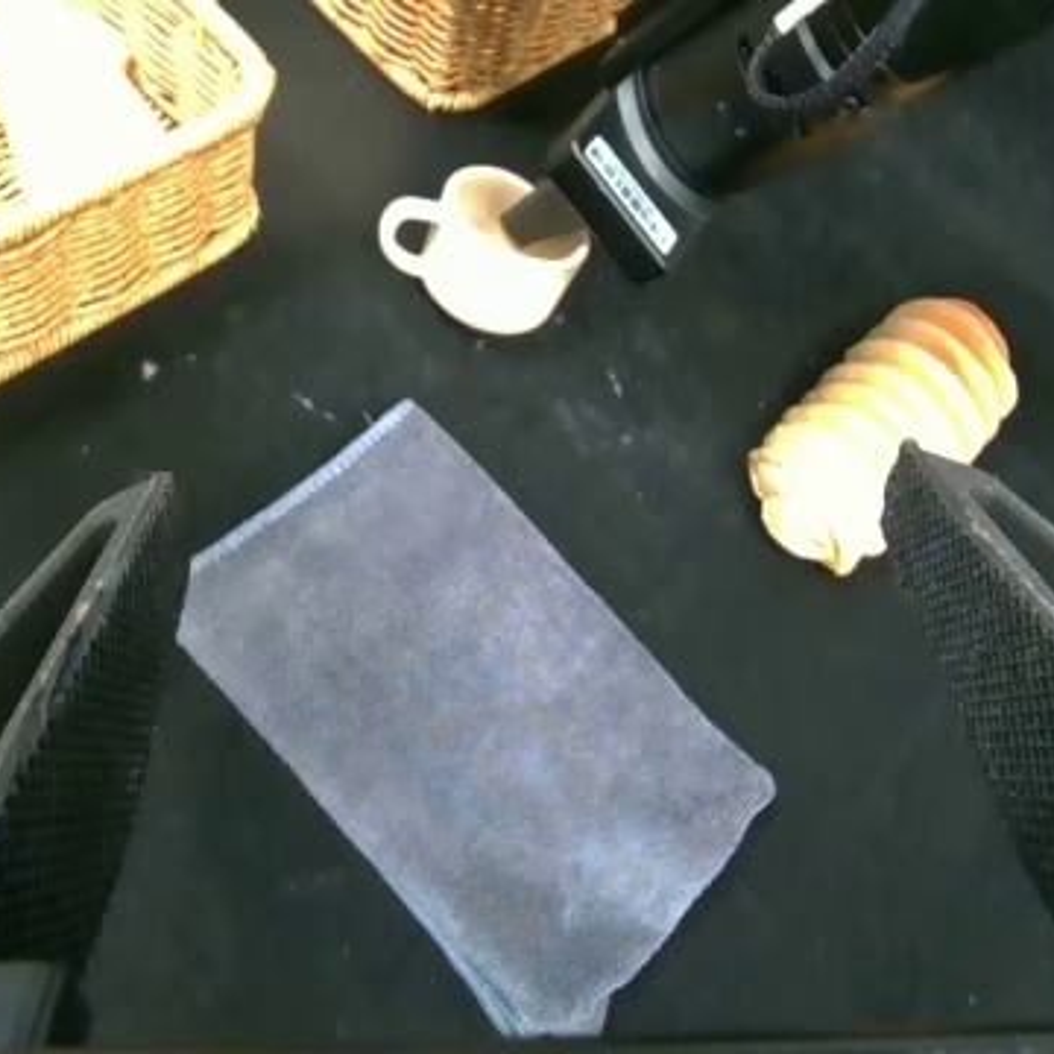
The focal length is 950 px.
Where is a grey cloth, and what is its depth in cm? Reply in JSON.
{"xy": [428, 663], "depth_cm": 29.6}
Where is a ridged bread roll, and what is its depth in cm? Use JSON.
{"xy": [923, 382], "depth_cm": 36.6}
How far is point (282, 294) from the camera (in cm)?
35.4
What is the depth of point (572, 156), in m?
0.284
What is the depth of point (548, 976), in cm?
26.5
